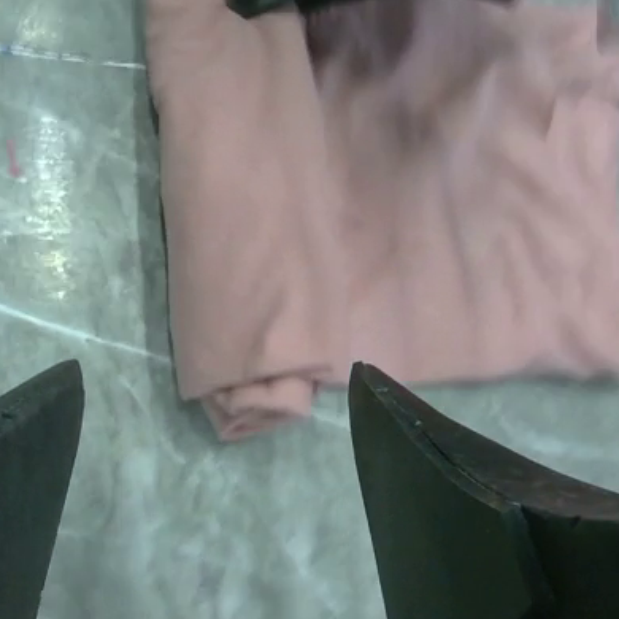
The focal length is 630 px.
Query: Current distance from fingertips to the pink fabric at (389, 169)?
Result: approx. 206 mm
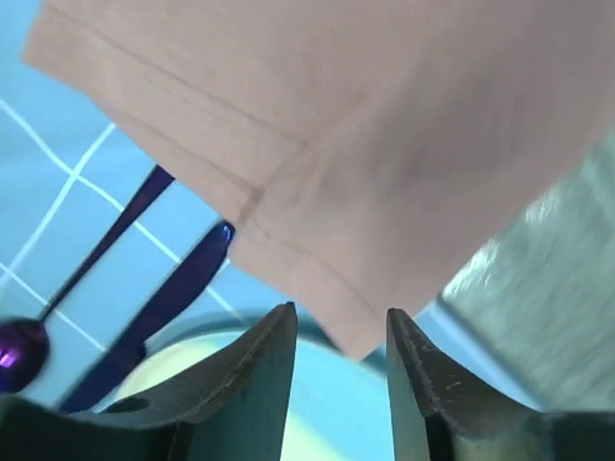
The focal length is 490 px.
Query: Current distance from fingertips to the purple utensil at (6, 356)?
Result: approx. 231 mm
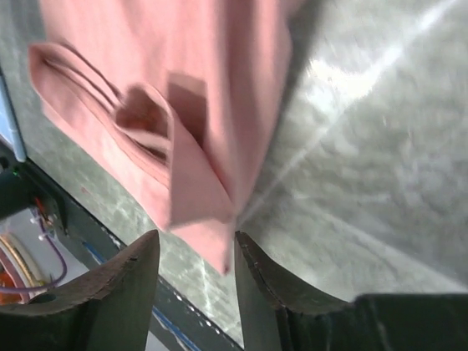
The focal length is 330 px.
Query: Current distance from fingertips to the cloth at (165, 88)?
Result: approx. 87 mm
